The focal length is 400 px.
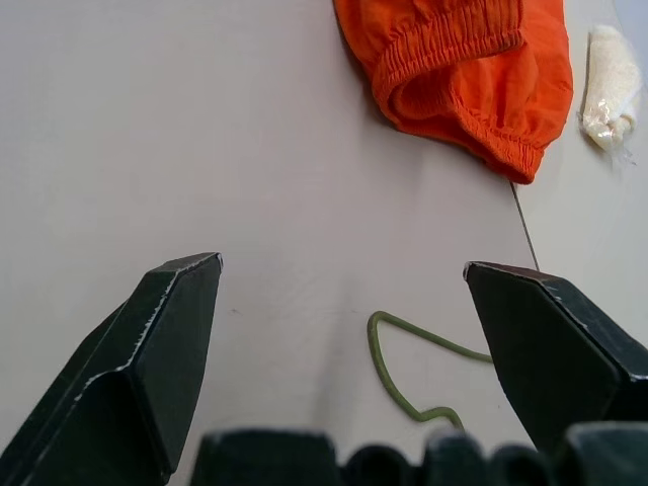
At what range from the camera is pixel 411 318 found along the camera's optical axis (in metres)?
0.214

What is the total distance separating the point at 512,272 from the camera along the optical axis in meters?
0.082

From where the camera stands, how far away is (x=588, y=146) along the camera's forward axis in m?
0.407

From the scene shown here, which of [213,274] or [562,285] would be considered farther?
[213,274]

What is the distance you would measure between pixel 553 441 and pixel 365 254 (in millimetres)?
146

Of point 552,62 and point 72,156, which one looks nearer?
point 72,156

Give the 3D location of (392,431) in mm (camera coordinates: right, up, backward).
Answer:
(35, -90, -187)

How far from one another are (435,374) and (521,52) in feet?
0.838

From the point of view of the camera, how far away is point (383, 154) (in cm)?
24.4

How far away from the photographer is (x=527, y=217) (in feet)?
1.014

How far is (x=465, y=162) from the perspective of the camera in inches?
11.36

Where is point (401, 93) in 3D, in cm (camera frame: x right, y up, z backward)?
(4.8, 8.5, -23.0)

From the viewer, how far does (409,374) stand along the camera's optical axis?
0.661 ft

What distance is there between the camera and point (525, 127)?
0.301 meters

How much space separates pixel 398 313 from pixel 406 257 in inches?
1.34

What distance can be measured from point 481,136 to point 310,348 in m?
0.185

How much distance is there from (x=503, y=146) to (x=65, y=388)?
0.297m

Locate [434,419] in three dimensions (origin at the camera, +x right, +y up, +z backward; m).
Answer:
(0.059, -0.090, -0.201)

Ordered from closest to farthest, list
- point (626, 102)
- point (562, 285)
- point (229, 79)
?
point (562, 285), point (229, 79), point (626, 102)

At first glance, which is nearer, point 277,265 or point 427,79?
point 277,265

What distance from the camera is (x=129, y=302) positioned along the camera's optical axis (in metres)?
0.067

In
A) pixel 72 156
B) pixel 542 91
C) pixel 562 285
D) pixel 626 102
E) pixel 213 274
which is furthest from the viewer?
pixel 626 102

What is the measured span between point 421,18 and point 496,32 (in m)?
0.039
